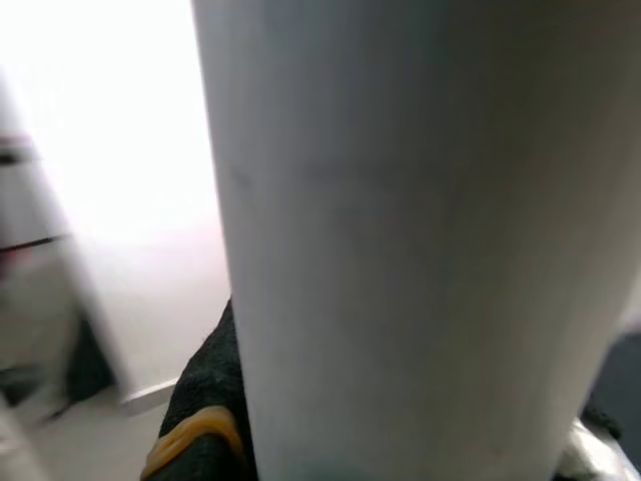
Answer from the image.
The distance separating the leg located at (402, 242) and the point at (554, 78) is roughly 2.4 centimetres.
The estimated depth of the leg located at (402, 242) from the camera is 4.8 centimetres.
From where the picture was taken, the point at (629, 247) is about 5.0 centimetres away.
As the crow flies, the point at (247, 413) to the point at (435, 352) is 3.2 centimetres.
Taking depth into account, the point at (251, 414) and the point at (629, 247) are 5.8 centimetres apart.
